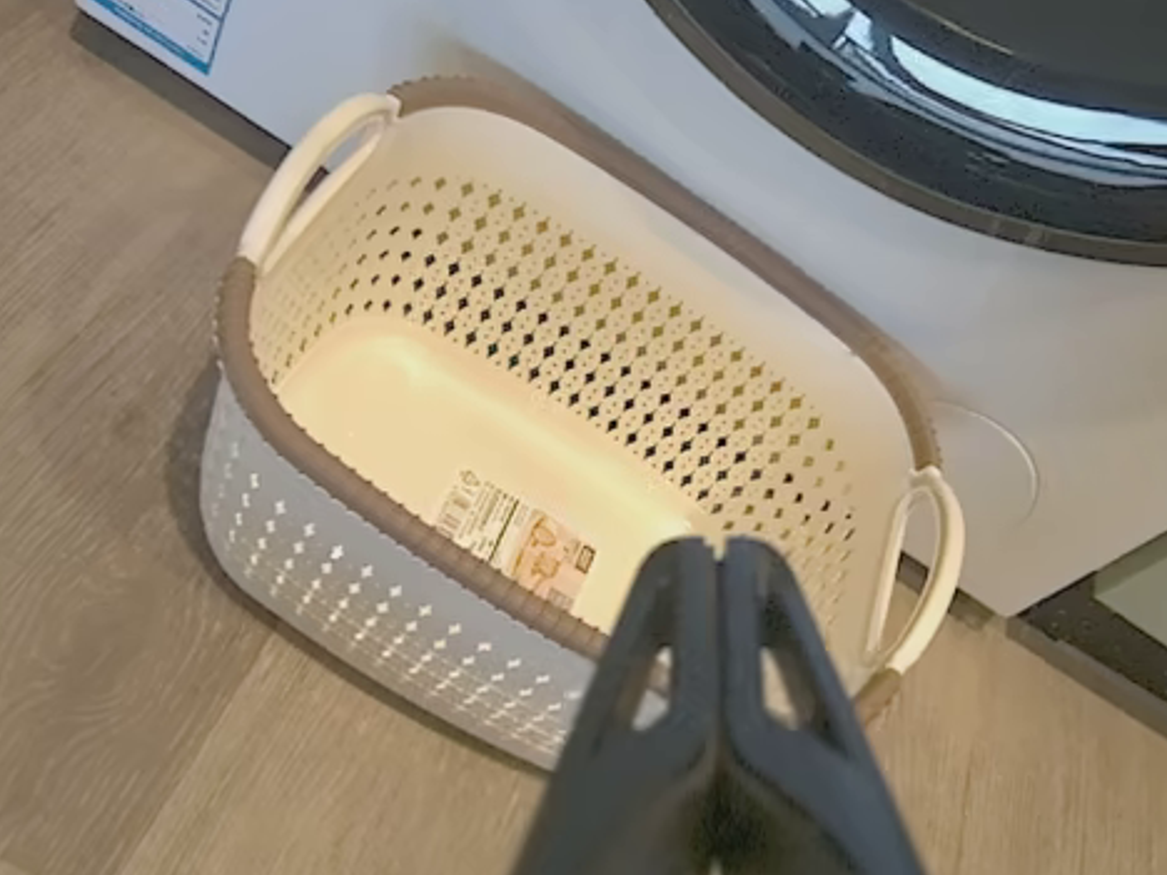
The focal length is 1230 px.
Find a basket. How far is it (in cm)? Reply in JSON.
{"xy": [542, 377], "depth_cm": 62.5}
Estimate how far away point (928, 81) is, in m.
0.45
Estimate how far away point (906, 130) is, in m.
0.47
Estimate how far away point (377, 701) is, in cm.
51.5
